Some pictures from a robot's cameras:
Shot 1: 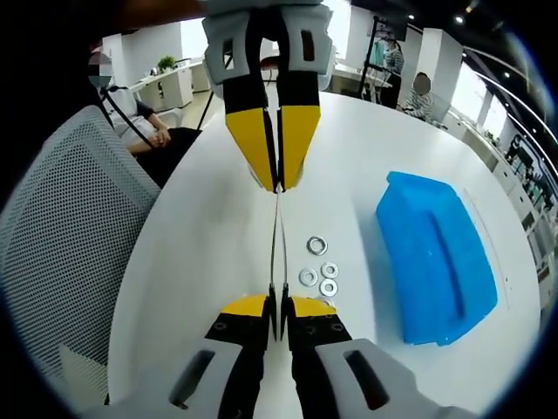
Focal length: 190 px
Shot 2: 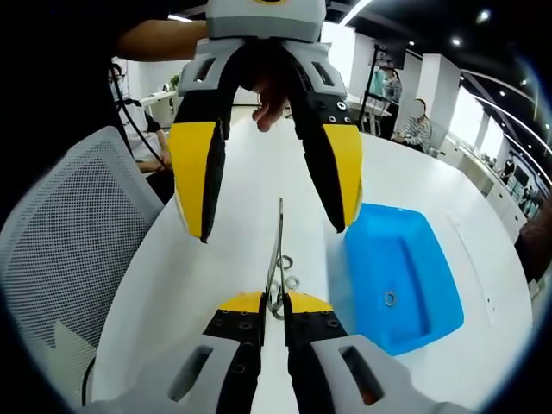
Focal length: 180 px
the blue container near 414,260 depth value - 19.3 cm.
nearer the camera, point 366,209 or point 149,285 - Point 149,285.
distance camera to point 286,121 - 61.3 cm.
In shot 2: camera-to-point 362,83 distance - 290.3 cm.
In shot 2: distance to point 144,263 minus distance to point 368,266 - 2.2 cm.
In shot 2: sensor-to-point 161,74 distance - 244.2 cm.
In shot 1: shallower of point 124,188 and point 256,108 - Point 256,108.
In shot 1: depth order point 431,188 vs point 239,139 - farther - Point 431,188.
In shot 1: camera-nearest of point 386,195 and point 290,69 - Point 290,69.
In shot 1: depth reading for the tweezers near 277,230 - 17.4 cm.
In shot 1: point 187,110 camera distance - 231.8 cm.
